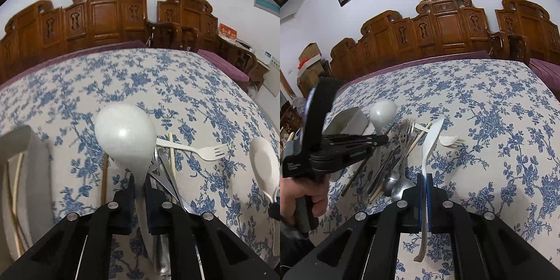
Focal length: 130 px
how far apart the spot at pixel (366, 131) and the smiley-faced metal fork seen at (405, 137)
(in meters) 0.137
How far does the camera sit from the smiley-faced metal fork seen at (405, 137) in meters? 0.273
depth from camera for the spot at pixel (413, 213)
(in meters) 0.072
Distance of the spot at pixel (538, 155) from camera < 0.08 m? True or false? false
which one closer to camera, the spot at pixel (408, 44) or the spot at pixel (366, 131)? spot at pixel (366, 131)
